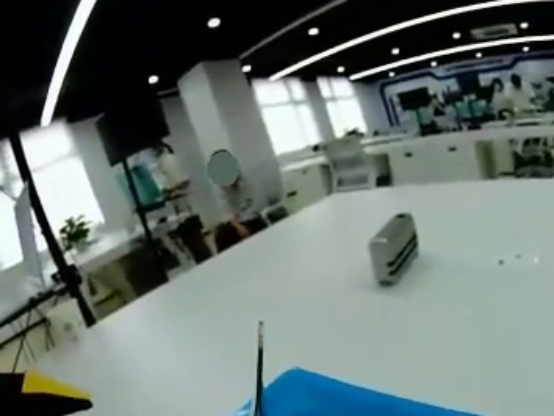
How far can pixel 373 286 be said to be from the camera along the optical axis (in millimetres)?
443

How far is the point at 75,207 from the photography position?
3744 millimetres

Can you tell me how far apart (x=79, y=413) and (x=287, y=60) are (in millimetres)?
5725

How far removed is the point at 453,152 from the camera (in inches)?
91.12

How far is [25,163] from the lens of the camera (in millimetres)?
698

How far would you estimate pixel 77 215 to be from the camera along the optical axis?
3743 millimetres

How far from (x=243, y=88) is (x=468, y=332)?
14.965ft

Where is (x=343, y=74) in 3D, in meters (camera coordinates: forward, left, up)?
(5.803, -1.252, 2.553)

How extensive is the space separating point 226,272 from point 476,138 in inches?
97.61

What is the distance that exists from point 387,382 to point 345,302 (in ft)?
0.56

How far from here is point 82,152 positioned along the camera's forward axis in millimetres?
3905

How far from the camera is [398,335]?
0.32m

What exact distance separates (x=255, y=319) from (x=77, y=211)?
417.1 centimetres

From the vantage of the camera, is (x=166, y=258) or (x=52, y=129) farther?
(x=52, y=129)

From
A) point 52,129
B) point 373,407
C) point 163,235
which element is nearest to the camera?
point 373,407

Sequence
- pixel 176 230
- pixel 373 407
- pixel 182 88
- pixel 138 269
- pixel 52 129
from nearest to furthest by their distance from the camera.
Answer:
pixel 373 407, pixel 176 230, pixel 138 269, pixel 52 129, pixel 182 88

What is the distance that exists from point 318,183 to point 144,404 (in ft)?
10.31

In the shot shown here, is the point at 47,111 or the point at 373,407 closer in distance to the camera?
the point at 373,407

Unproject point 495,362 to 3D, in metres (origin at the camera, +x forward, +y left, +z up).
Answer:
(0.225, -0.200, -0.124)

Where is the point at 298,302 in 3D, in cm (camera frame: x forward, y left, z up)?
(46.2, -3.1, -13.5)

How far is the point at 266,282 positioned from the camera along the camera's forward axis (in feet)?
1.90

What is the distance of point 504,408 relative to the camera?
6.82 inches
